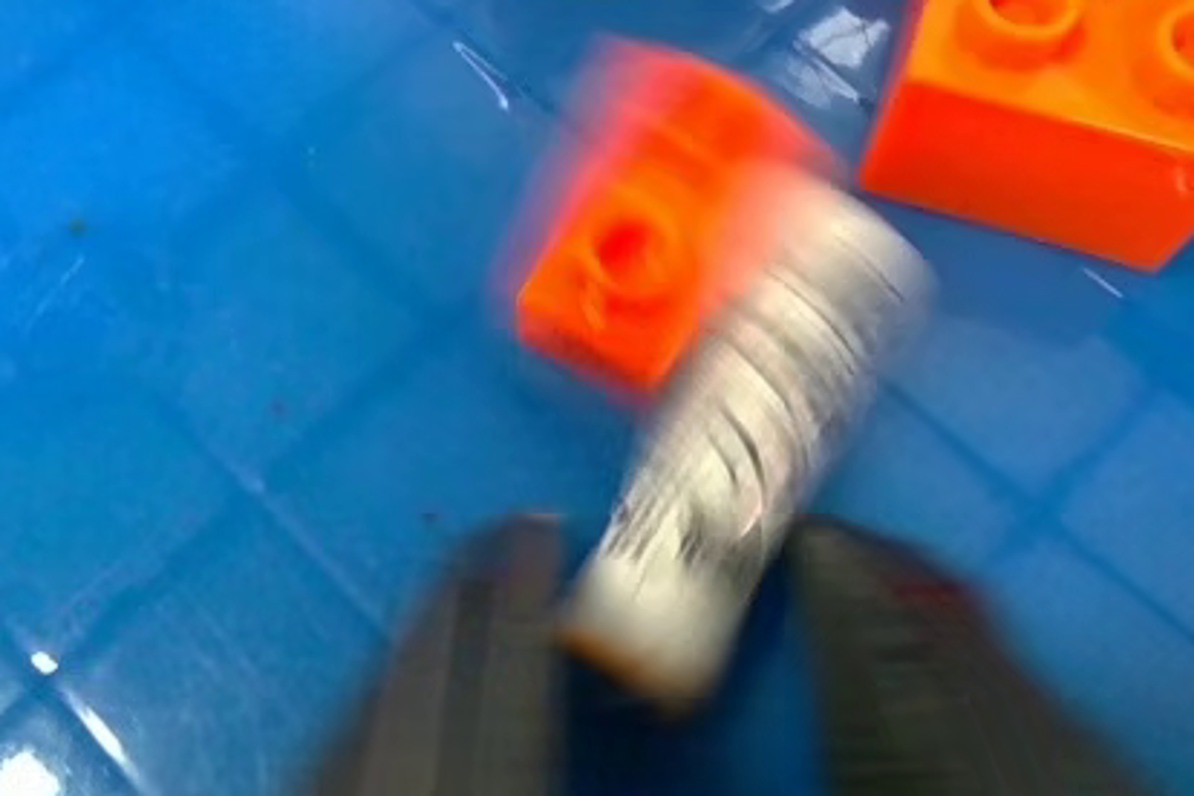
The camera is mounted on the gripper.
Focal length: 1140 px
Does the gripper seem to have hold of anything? Not clearly; a blurry white object is between its jaws
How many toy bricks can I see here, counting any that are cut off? Two
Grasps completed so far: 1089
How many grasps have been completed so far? So far, 1089 grasps have been completed.
Work out how far the thing at [739, 448] is from the camera's viewpoint. 0.102 m
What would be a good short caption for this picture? Blurry gripper view of orange bricks and a white object
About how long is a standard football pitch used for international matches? A football pitch for international matches is about 100 to 110 metres long.
I want to know how far the thing at [739, 448] is from the small orange brick at [630, 261]. 0.022 m
